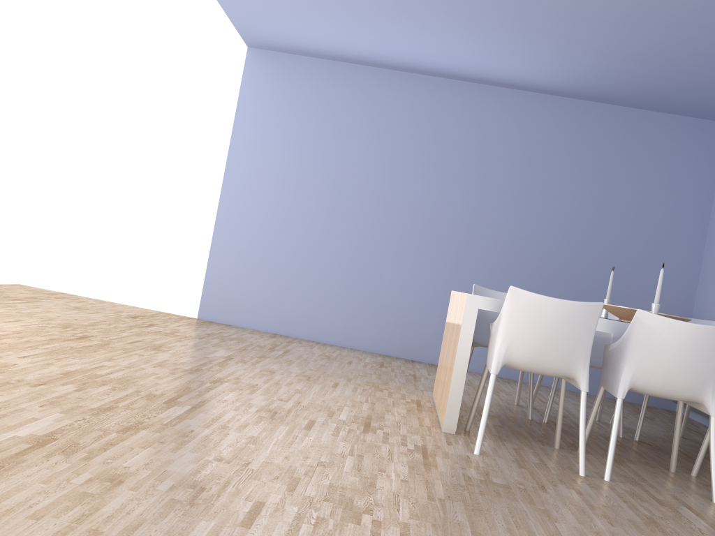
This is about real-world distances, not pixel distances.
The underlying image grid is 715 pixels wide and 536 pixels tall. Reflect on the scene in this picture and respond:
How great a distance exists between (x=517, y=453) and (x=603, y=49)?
10.5 feet

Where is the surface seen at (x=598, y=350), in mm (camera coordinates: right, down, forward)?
(1665, 568, 4286)

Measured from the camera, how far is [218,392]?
3.12 meters

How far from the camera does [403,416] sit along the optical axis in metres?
3.36

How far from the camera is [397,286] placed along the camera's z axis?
5.89 meters

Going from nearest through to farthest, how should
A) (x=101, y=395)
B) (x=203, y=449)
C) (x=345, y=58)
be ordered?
1. (x=203, y=449)
2. (x=101, y=395)
3. (x=345, y=58)

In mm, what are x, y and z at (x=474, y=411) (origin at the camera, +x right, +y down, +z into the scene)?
(619, 759, 3275)

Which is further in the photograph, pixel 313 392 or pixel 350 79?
pixel 350 79

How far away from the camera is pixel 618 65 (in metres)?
4.88

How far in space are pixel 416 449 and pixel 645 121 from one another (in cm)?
445

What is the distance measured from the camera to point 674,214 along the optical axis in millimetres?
5725

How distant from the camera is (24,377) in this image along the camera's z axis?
2.74 meters

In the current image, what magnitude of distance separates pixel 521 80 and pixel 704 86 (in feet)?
4.80

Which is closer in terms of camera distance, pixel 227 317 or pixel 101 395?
pixel 101 395

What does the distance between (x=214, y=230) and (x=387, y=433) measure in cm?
365

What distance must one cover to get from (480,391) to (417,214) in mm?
2878

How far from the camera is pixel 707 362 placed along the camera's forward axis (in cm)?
283

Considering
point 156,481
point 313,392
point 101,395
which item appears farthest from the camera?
point 313,392

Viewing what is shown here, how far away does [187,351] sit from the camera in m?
4.13

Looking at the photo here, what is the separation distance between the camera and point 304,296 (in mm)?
5956

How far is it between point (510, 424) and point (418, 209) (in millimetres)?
2699

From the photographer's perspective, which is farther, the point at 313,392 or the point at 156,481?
the point at 313,392

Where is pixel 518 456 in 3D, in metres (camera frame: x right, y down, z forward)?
(0.77, 0.90, 2.95)
